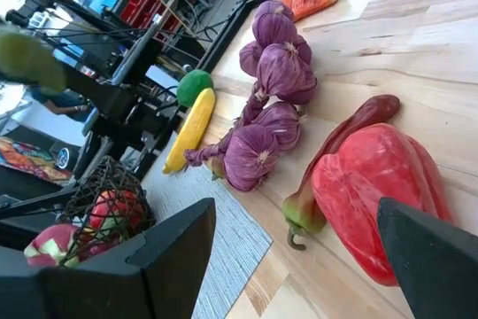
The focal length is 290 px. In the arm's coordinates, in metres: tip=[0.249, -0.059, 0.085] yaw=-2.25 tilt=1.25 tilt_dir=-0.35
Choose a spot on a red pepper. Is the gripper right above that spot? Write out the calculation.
Red pepper: at (373, 190)
Spot straight below the gripper: (362, 247)
Gap right in the image ≈ 0.016 m
Gap up in the image ≈ 0.020 m
Image right, in the arm's axes = (cos(yaw), sin(yaw)) = (cos(-2.25), sin(-2.25)) = (-0.628, -0.778)
Image up, in the arm's axes = (-sin(yaw), cos(yaw)) = (0.778, -0.628)
Move = gap right * image right + gap up * image up = 0.016 * (-0.628, -0.778) + 0.020 * (0.778, -0.628) = (0.006, -0.025) m
New position = tip + move = (0.249, -0.059) + (0.006, -0.025) = (0.255, -0.084) m
Length of the move = sqrt(0.006^2 + (-0.025)^2) = 0.026 m
Lined up (within 0.02 m)? 0.026 >= 0.02, so no
